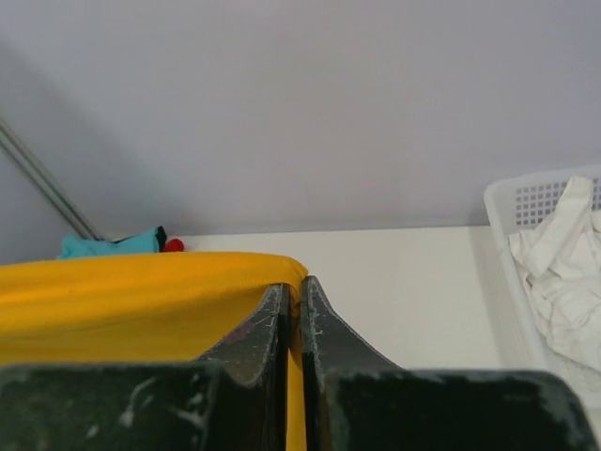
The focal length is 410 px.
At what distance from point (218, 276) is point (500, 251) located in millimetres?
473

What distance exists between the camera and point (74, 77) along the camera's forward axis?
71.7 centimetres

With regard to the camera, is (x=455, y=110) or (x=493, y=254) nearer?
(x=455, y=110)

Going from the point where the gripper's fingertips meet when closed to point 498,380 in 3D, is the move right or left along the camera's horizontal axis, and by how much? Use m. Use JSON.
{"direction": "right", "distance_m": 0.018}

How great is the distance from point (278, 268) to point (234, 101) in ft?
1.91

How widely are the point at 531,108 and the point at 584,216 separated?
0.563 ft

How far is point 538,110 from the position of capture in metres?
0.56

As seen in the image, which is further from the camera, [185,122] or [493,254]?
[185,122]

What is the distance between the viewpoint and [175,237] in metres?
0.95

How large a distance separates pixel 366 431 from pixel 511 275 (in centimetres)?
52.3

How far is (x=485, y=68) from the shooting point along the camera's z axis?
53.7 cm

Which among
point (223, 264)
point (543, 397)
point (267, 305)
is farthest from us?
point (223, 264)

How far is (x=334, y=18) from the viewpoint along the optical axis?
54.4 cm

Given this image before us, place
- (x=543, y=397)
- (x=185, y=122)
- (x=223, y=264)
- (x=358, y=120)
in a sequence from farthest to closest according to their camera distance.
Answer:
(x=185, y=122) → (x=358, y=120) → (x=223, y=264) → (x=543, y=397)

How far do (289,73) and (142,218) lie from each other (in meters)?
0.53

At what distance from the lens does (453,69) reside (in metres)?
0.55

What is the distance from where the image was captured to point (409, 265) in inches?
26.80

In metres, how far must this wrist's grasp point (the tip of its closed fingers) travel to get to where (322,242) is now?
0.63

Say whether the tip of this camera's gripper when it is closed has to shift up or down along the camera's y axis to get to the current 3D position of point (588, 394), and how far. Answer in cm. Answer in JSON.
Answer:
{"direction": "down", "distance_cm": 13.7}

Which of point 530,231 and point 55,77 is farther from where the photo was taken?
point 55,77

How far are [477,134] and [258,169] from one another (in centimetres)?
37.7

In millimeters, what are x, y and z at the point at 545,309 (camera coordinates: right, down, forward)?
(326, 112, 529)

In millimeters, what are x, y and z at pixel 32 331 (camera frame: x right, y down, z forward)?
(-104, 41, 158)

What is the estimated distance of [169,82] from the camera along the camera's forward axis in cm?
67.6

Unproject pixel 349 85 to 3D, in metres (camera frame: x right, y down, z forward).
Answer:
(0.073, -0.207, 0.602)

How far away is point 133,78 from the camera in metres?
0.69

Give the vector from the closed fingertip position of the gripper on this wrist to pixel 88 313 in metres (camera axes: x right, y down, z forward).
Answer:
(-0.079, 0.012, 0.005)
